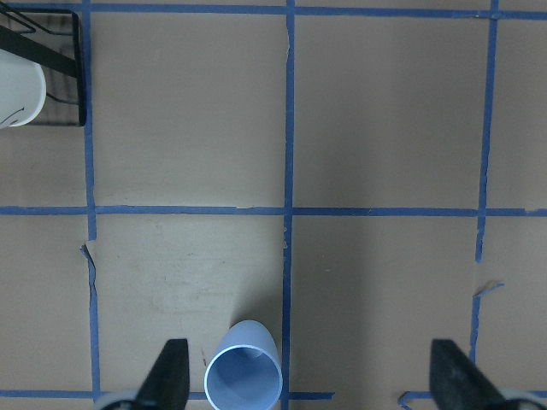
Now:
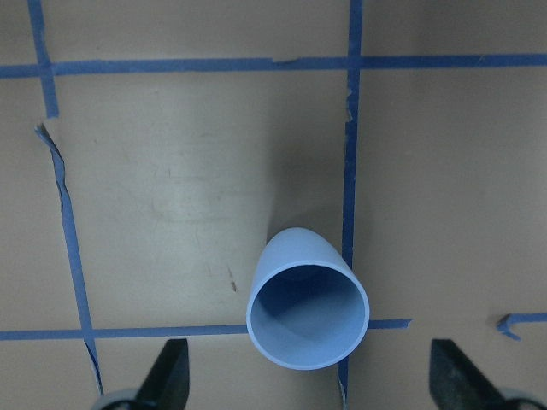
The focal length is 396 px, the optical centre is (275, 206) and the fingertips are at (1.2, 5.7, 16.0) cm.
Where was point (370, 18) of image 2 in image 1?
[298, 183]
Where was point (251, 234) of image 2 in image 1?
[218, 324]
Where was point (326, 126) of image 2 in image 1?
[270, 251]
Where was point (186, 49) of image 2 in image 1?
[181, 200]
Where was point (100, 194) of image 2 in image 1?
[117, 291]
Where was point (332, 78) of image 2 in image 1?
[274, 220]
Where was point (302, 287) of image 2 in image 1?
[247, 364]
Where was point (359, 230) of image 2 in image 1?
[294, 323]
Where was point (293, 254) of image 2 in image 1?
[239, 339]
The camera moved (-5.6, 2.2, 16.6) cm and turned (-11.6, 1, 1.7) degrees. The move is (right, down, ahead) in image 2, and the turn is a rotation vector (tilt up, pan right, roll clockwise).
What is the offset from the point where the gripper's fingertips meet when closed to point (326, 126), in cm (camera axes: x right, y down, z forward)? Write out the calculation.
Match in image 1: (270, 251)
Lens distortion: small
With the camera's turn undone = (270, 251) rotated by (11.6, -1, -1.7) degrees = (263, 171)
Parallax in x = 263 - 326 = -63 px
Pixels from centre = 263 - 275 = -12 px
Depth = (focal length * move right - pixels from centre * move ahead) / parallax = (396 * (-5.6) - (-12) * 16.6) / (-63) = (-2217.6 - (-199.2)) / (-63) = -2018.4 / (-63) = 32.0 cm
Right of the camera = (x - centre x) * depth / focal length = (326 - 275) * 32.0 / 396 = 4.1 cm
Down from the camera = (y - centre y) * depth / focal length = (126 - 206) * 32.0 / 396 = -6.5 cm
From the fingertips = (right, down, depth) - fingertips = (4.1, -6.5, 32.0) - (1.2, 5.7, 16.0) = (2.9, -12.2, 16.0) cm
Between the fingers? no
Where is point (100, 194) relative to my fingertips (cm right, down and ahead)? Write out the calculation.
Match in image 1: (117, 291)
Lens distortion: small
With the camera's turn undone = (117, 291) rotated by (11.6, -1, -1.7) degrees = (114, 215)
Parallax in y = 215 - 194 = 21 px
Pixels from centre = 215 - 206 = 9 px
Depth = (focal length * move down - pixels from centre * move ahead) / parallax = (396 * 2.2 - 9 * 16.6) / 21 = (871.2 - 149.4) / 21 = 721.8 / 21 = 34.4 cm
Right of the camera = (x - centre x) * depth / focal length = (100 - 275) * 34.4 / 396 = -15.2 cm
Down from the camera = (y - centre y) * depth / focal length = (194 - 206) * 34.4 / 396 = -1.0 cm
From the fingertips = (right, down, depth) - fingertips = (-15.2, -1.0, 34.4) - (1.2, 5.7, 16.0) = (-16.4, -6.7, 18.4) cm
Between the fingers? no
